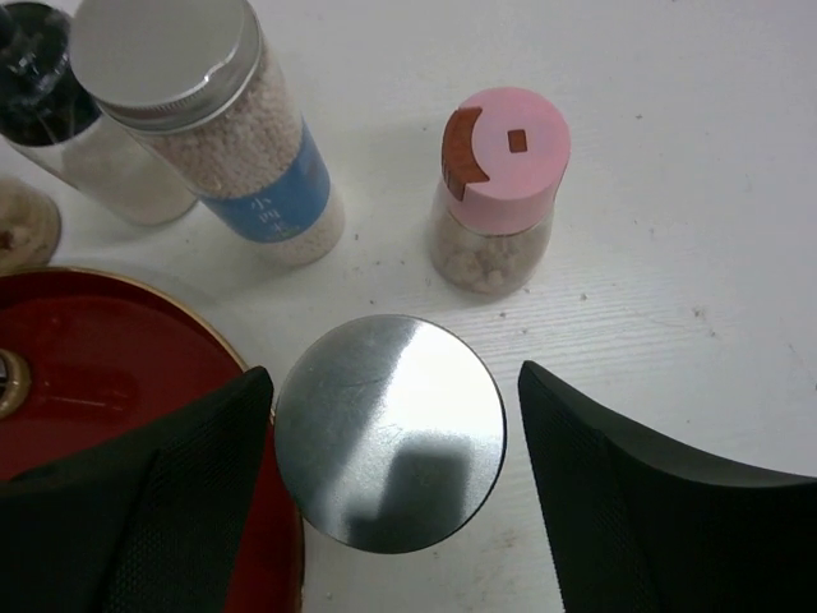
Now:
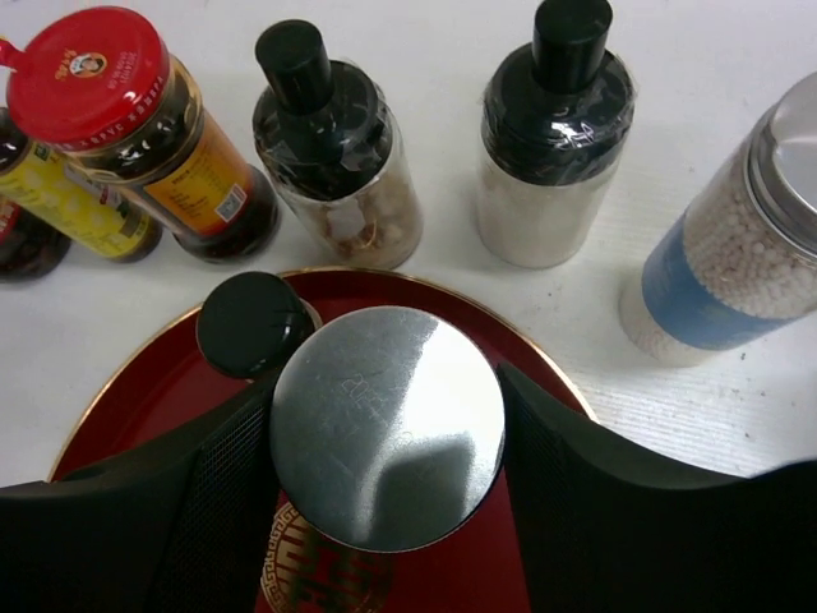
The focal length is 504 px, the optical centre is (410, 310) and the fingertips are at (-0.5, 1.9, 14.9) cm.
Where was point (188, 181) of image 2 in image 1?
out of view
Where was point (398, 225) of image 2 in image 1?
[25, 224]
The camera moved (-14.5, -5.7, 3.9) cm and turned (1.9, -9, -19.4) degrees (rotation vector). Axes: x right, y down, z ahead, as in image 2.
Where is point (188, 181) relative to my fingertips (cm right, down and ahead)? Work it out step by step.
In image 1: out of view, so can't triangulate
Depth ≈ 23.4 cm
Right of the camera = (x − centre x) × depth ÷ focal length = (188 − 410) × 23.4 ÷ 504 = -10.3 cm
Down from the camera = (y − centre y) × depth ÷ focal length = (181 − 310) × 23.4 ÷ 504 = -6.0 cm
Offset = (right, down, depth) − fingertips = (-10.3, -6.0, 23.4) − (-0.5, 1.9, 14.9) = (-9.8, -7.9, 8.5) cm
Between the fingers? no
